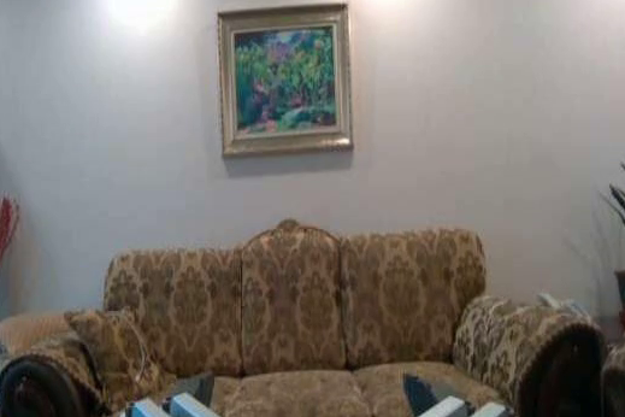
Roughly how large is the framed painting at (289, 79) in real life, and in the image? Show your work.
Actual size ≈ 76.7 cm
Endpoints: (221, 82), (348, 77)
Apparent size = √((348 − 221)² + (82 − 77)²) = 127 px
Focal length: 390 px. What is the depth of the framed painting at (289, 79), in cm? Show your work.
Depth = focal length × actual size / apparent size = 390 × 76.7 / 127 = 235.5 cm
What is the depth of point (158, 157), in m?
2.38
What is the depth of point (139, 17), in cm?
238.8
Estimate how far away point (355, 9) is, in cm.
235.5
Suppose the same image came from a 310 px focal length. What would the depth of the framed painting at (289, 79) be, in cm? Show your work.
Depth = focal length × actual size / apparent size = 310 × 76.7 / 127 = 187.2 cm
